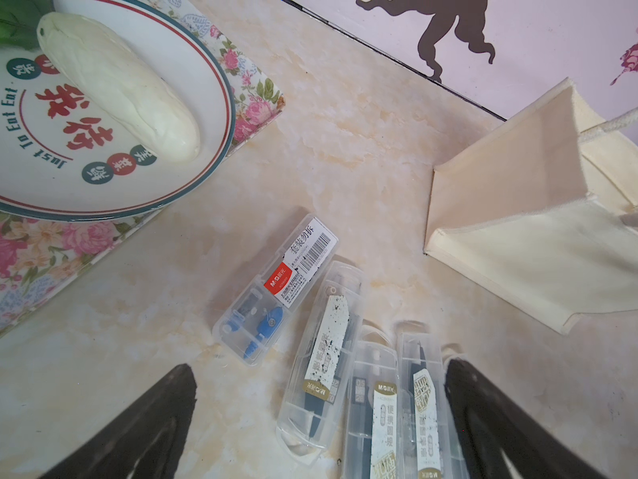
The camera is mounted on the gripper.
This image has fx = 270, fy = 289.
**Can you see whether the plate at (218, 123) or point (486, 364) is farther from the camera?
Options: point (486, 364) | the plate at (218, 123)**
point (486, 364)

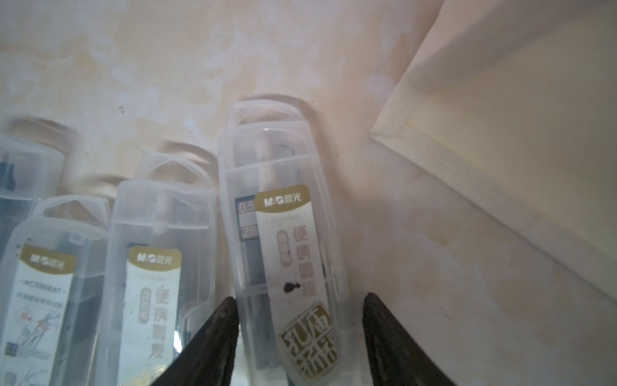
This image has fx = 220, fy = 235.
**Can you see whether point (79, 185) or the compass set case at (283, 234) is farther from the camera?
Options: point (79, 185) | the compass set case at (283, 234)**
point (79, 185)

